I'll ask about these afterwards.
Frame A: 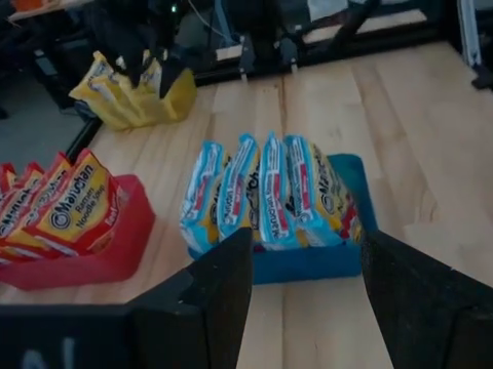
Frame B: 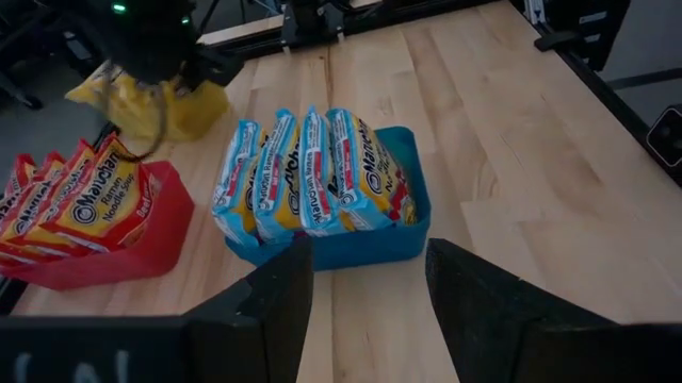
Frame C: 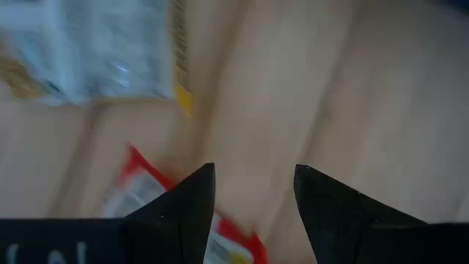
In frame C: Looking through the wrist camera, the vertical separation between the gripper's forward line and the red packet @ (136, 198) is 0.048m down.
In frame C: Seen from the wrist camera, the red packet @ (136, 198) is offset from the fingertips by 0.083m left.
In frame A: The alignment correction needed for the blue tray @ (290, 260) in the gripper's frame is 0.003m left and 0.119m down.
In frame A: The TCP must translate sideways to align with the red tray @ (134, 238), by 0.195m left.
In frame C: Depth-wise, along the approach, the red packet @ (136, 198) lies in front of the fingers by 0.050m.
